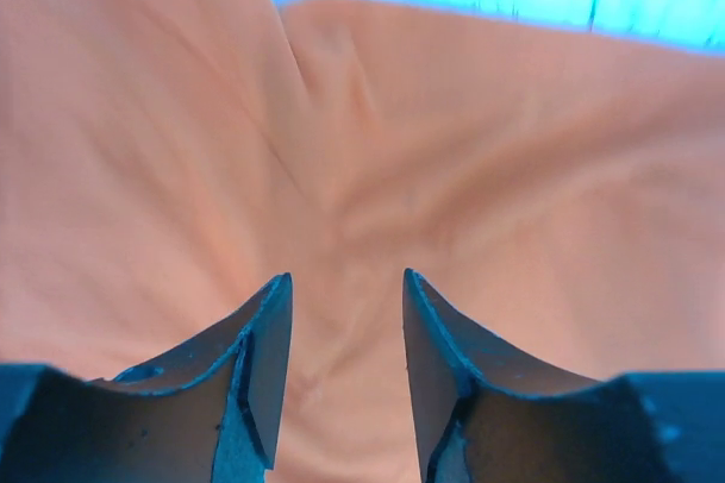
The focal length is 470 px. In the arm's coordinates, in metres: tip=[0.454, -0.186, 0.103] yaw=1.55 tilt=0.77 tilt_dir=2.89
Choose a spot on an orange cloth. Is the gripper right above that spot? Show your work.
Orange cloth: at (181, 140)
Going straight down, the gripper lands at: (309, 240)
Gap right in the image: about -0.058 m
Gap up in the image: about 0.049 m
Image right, in the arm's axes = (cos(yaw), sin(yaw)) = (cos(1.55), sin(1.55)) = (0.021, 1.000)
Image up, in the arm's axes = (-sin(yaw), cos(yaw)) = (-1.000, 0.021)
Move = gap right * image right + gap up * image up = -0.058 * (0.021, 1.000) + 0.049 * (-1.000, 0.021) = (-0.050, -0.057) m
New position = tip + move = (0.454, -0.186) + (-0.050, -0.057) = (0.404, -0.243) m
Distance to move = sqrt((-0.050)^2 + (-0.057)^2) = 0.076 m
Lined up (within 0.02 m)? 0.076 >= 0.02, so no
